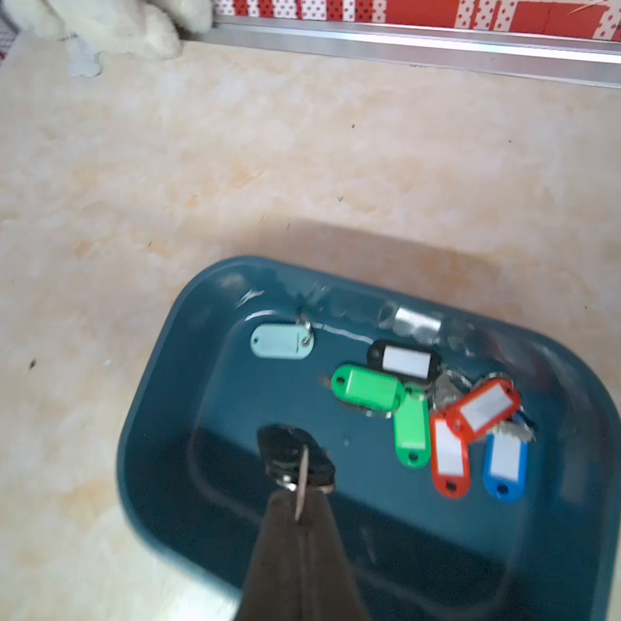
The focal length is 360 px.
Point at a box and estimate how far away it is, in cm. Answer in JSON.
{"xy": [154, 400], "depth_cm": 23.1}
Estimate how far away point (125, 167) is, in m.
0.360
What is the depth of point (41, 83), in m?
0.423
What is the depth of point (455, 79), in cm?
30.6
